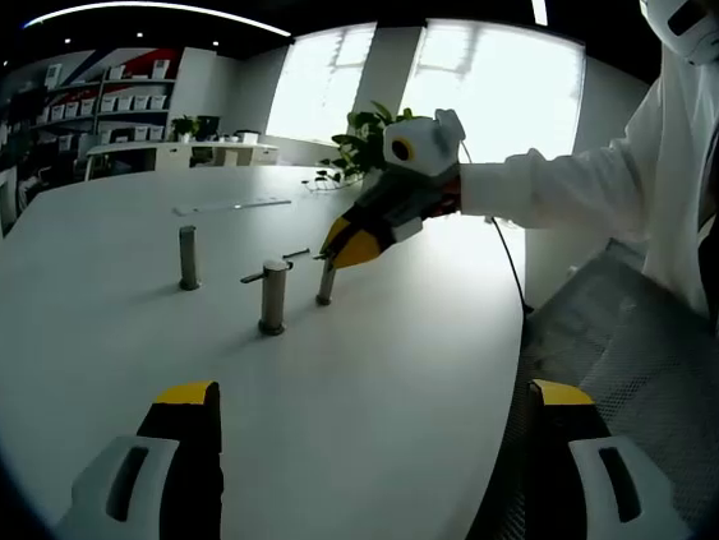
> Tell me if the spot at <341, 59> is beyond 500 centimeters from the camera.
No
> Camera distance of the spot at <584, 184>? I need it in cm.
21.9
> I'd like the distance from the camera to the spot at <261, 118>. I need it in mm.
3837
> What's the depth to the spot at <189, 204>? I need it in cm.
48.5
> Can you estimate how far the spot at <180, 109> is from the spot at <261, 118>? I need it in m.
1.754
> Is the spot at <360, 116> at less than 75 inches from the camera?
Yes
